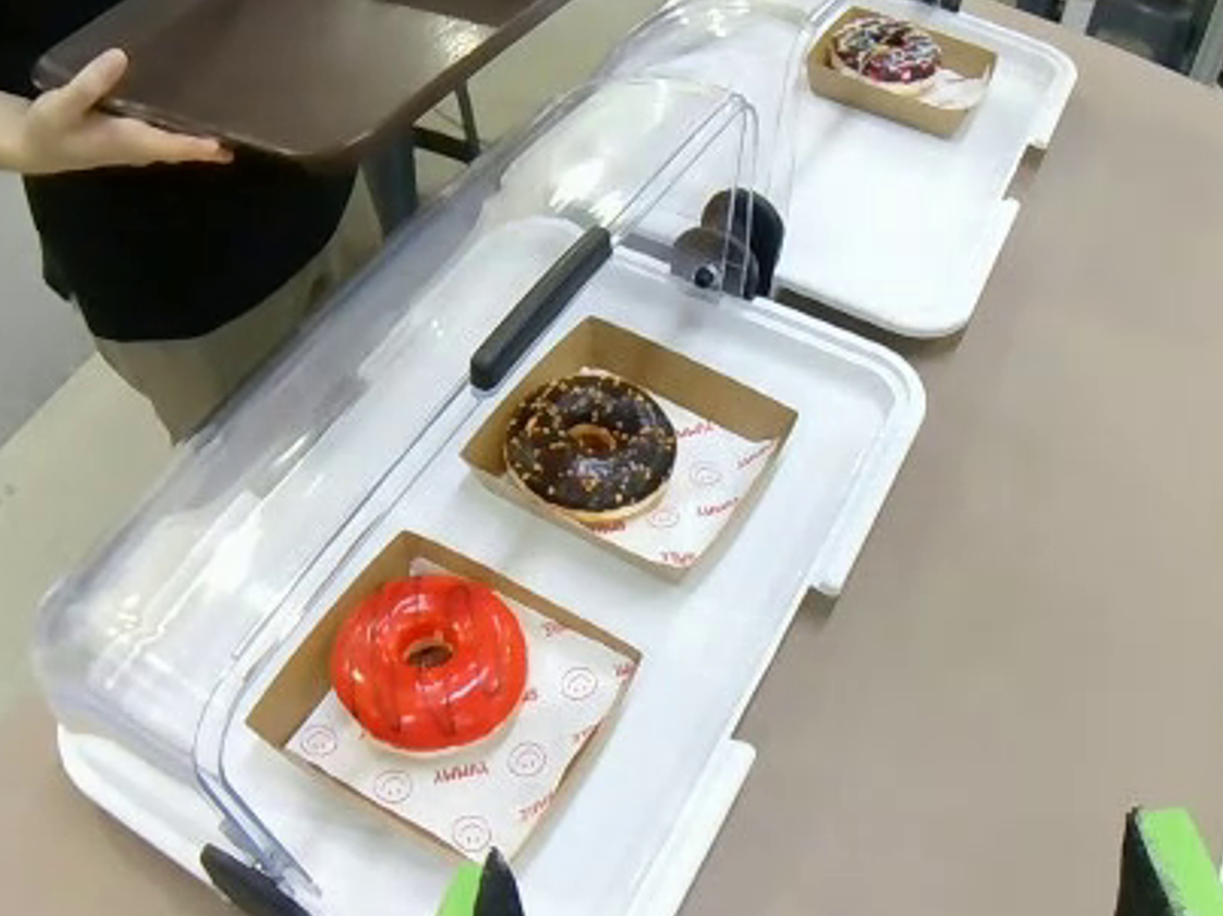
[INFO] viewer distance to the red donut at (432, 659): 51 cm
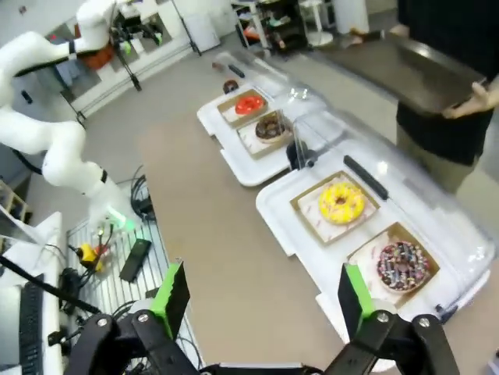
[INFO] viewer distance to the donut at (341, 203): 57 cm
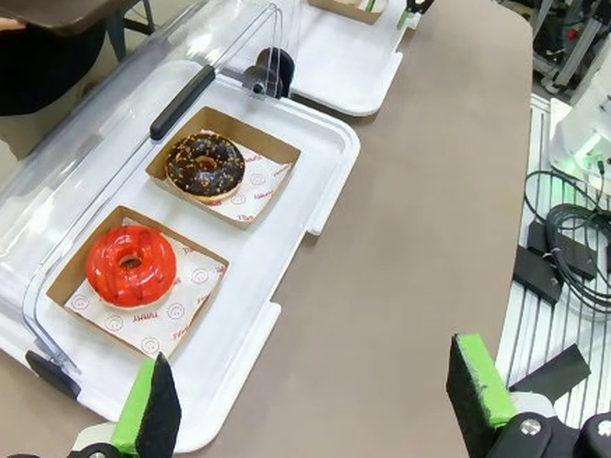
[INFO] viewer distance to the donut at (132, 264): 51 cm
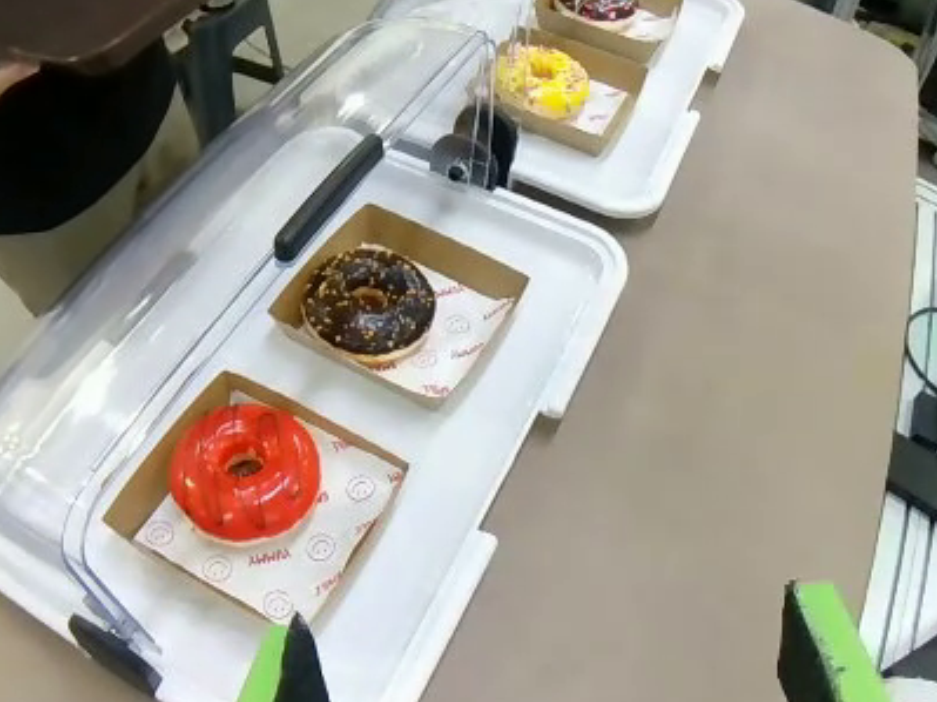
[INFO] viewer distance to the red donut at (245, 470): 50 cm
